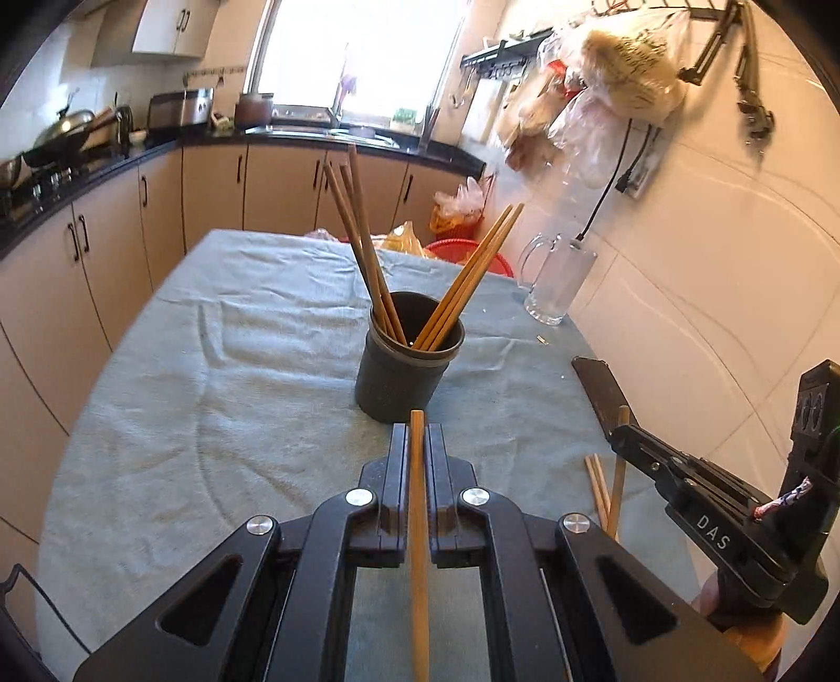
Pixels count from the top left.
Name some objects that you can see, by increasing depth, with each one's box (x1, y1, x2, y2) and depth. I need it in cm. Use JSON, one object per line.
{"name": "dark gray cup", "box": [355, 292, 465, 423], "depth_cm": 26.4}
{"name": "clear glass mug", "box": [518, 233, 597, 325], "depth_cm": 49.3}
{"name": "white plastic bag", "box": [549, 88, 627, 188], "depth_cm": 55.4}
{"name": "red plastic basket", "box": [425, 239, 514, 278], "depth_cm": 101.0}
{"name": "brown pot", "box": [234, 93, 274, 130], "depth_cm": 116.9}
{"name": "white plastic bag", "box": [435, 177, 485, 219], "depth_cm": 117.1}
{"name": "metal sink", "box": [246, 125, 400, 149], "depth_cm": 128.0}

